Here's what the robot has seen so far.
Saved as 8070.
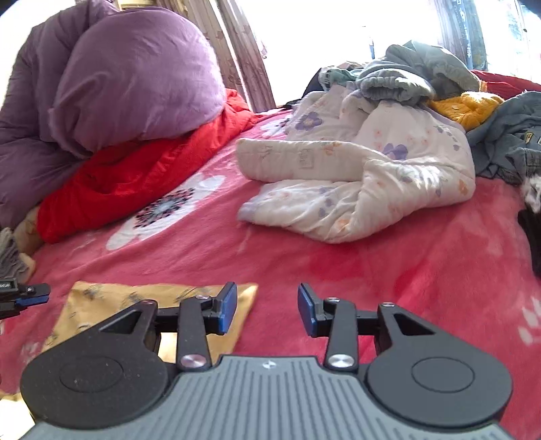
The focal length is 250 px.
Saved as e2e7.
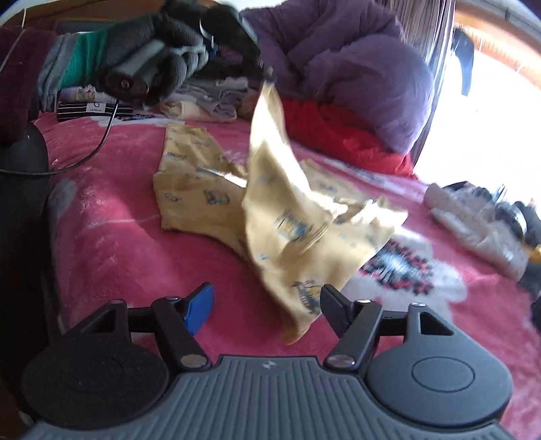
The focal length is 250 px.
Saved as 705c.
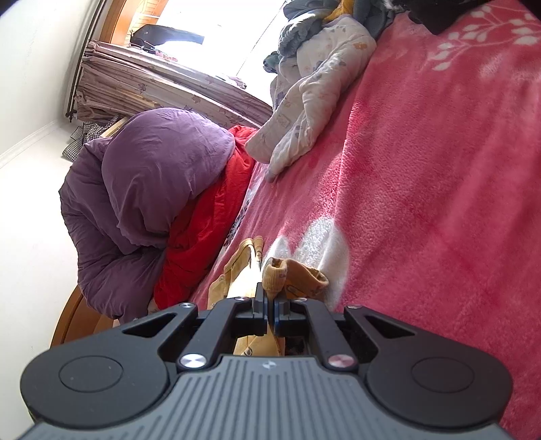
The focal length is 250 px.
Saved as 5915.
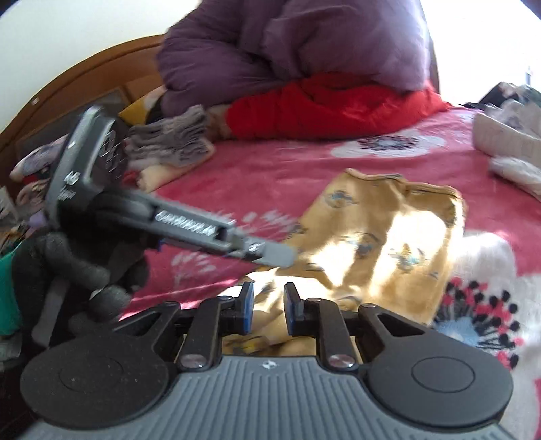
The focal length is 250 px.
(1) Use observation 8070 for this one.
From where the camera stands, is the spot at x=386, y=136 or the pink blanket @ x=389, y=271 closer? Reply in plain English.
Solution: That's the pink blanket @ x=389, y=271.
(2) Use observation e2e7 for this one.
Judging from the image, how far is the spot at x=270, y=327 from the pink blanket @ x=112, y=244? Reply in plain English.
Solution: Roughly 129 mm in a straight line.
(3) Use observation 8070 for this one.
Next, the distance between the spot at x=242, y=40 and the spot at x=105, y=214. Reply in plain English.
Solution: That's roughly 1766 mm.
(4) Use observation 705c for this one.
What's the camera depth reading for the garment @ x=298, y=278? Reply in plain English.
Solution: Looks like 130 mm.
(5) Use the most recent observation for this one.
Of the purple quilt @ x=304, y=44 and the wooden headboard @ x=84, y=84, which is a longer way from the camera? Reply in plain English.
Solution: It's the wooden headboard.
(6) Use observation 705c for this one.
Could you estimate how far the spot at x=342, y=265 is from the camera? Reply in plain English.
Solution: Approximately 166 mm.
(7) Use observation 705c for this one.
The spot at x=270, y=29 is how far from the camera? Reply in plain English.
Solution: Roughly 2402 mm from the viewpoint.
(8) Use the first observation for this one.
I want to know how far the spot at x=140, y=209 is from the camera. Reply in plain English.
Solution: Roughly 454 mm from the viewpoint.
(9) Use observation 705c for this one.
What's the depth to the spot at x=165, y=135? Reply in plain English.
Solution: The spot at x=165, y=135 sits about 631 mm away.
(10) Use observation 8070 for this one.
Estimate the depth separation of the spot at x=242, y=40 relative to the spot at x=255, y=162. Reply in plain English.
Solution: 1164 mm behind.
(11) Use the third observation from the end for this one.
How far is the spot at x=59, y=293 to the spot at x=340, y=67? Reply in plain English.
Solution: That's roughly 761 mm.
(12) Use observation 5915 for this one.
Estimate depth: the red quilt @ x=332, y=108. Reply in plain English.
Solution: Its depth is about 463 mm.
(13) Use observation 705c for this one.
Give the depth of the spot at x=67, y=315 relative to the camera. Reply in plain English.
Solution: Estimated at 1032 mm.
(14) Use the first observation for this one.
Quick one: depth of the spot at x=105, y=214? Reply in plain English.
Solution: That's 422 mm.
